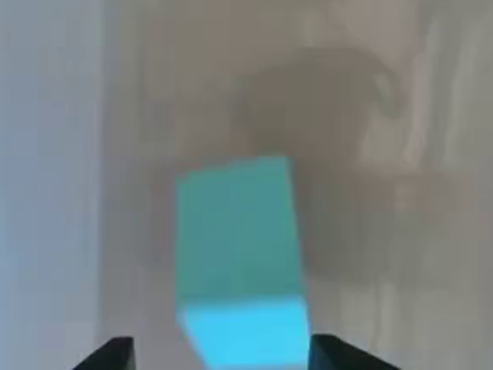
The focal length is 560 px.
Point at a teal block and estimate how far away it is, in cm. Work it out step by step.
Pixel: (239, 260)
Opposite edges: (175, 275), (301, 261)
Size in the image = √((301 - 175)² + (275 - 261)²) = 127 px
Real size ≈ 2.9 cm
Depth = focal length · real size / size in the image = 560 · 2.9 / 127 = 12.8 cm
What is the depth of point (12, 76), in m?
0.16
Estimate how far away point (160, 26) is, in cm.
14.9
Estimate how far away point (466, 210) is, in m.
0.15
